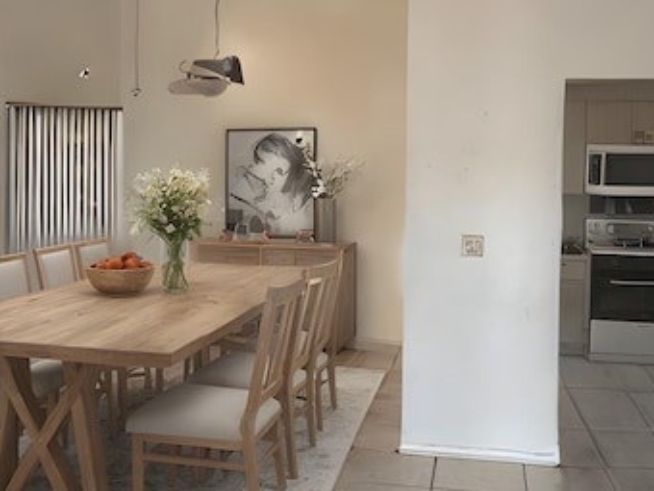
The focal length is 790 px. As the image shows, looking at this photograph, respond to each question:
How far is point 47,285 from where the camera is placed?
14.6 feet

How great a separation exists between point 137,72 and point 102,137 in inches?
25.8

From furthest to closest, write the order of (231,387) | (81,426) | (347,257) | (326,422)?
(347,257) > (326,422) > (231,387) > (81,426)

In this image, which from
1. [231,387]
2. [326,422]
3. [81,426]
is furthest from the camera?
[326,422]

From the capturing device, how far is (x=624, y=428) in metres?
4.46

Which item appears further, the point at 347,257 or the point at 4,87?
the point at 347,257

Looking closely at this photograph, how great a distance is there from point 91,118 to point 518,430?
3.71 meters

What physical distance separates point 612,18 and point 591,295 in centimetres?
275

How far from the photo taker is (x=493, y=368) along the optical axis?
12.9 feet

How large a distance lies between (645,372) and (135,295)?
3.68 m

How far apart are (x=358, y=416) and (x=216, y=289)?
3.83ft

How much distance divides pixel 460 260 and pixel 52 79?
10.4 ft

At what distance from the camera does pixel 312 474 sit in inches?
145

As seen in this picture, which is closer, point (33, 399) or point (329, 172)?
point (33, 399)

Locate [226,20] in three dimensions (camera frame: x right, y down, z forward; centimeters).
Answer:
(-79, -177, 604)

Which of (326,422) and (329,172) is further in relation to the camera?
(329,172)

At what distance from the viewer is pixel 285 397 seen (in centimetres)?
357

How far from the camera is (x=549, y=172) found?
3.78m

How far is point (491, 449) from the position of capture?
13.1 feet

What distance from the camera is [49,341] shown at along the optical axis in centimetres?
277

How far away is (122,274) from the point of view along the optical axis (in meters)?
3.74

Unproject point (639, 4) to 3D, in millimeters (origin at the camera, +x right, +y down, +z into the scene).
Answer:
(1466, -1130, 3648)

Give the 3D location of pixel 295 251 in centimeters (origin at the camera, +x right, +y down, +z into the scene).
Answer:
(-23, 3, 566)
